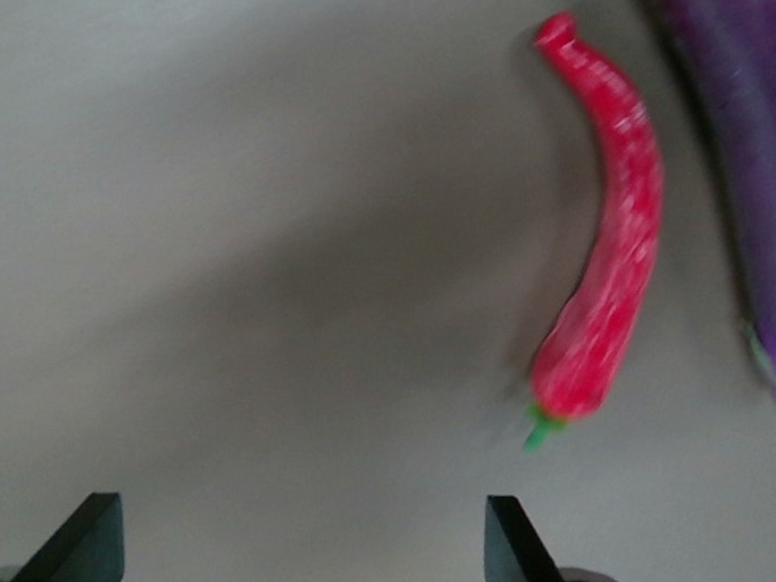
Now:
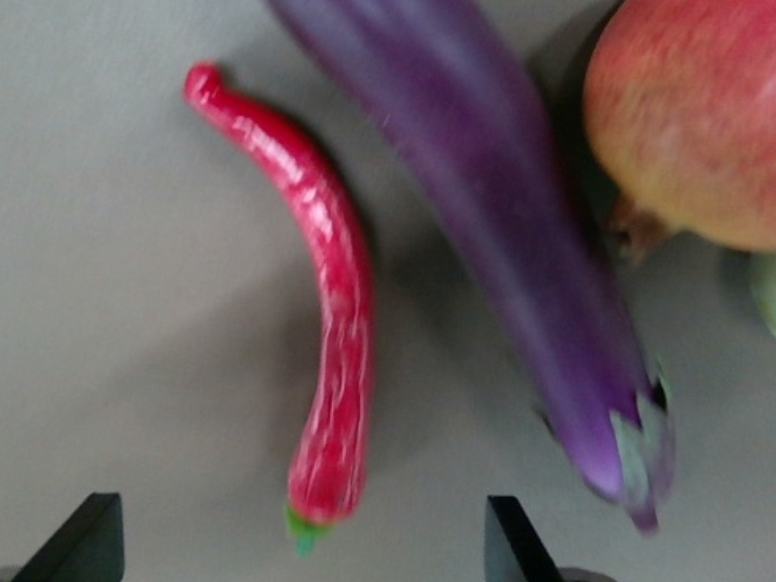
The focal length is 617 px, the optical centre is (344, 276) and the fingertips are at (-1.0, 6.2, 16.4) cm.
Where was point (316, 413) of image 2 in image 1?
[591, 320]
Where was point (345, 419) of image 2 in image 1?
[617, 325]
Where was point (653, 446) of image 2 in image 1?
out of view
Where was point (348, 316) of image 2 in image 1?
[643, 238]
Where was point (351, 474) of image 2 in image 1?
[608, 375]
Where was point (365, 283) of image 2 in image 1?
[661, 211]
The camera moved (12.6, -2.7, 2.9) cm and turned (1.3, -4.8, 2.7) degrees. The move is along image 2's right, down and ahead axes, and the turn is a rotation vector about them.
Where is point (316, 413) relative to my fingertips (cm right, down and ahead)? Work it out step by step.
Same point in image 1: (591, 320)
Lens distortion: small
Without the rotation = (591, 320) rotated by (-1.3, 4.8, -2.7) degrees = (656, 323)
Parallax in x = 656 - 316 = 340 px
Pixels from centre = 656 - 344 = 312 px
Depth = (focal length * move right - pixels from centre * move ahead) / parallax = (617 * 12.6 - 312 * 2.9) / 340 = (7774.2 - 904.8) / 340 = 6869.4 / 340 = 20.2 cm
Right of the camera = (x - centre x) * depth / focal length = (316 - 344) * 20.2 / 617 = -0.9 cm
Down from the camera = (y - centre y) * depth / focal length = (413 - 276) * 20.2 / 617 = 4.5 cm
Offset = (right, down, depth) - fingertips = (-0.9, 4.5, 20.2) - (-1.0, 6.2, 16.4) = (0.1, -1.7, 3.8) cm
Would the fingertips close on that exact spot? no
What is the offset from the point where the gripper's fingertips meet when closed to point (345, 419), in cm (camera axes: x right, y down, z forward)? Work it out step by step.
Same point in image 1: (617, 325)
Lens distortion: small
Without the rotation = (617, 325) rotated by (-1.3, 4.8, -2.7) degrees = (684, 327)
Parallax in x = 684 - 345 = 339 px
Pixels from centre = 684 - 344 = 340 px
Depth = (focal length * move right - pixels from centre * move ahead) / parallax = (617 * 12.6 - 340 * 2.9) / 339 = (7774.2 - 986) / 339 = 6788.2 / 339 = 20.0 cm
Right of the camera = (x - centre x) * depth / focal length = (345 - 344) * 20.0 / 617 = 0.0 cm
Down from the camera = (y - centre y) * depth / focal length = (419 - 276) * 20.0 / 617 = 4.6 cm
Offset = (right, down, depth) - fingertips = (0.0, 4.6, 20.0) - (-1.0, 6.2, 16.4) = (1.0, -1.6, 3.6) cm
Would the fingertips close on that exact spot? no
